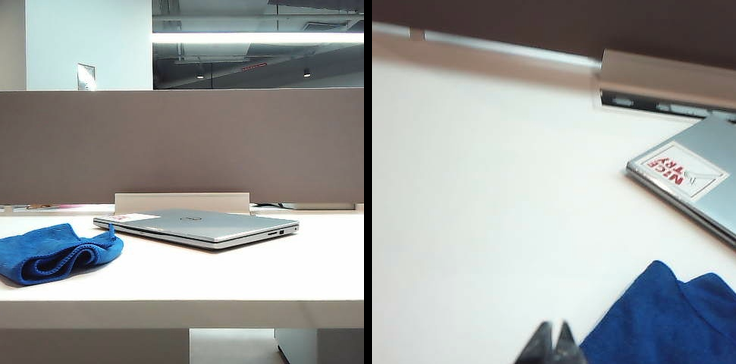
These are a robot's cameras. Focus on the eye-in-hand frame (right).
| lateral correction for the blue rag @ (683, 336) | right |
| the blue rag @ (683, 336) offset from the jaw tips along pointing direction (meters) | 0.164 |
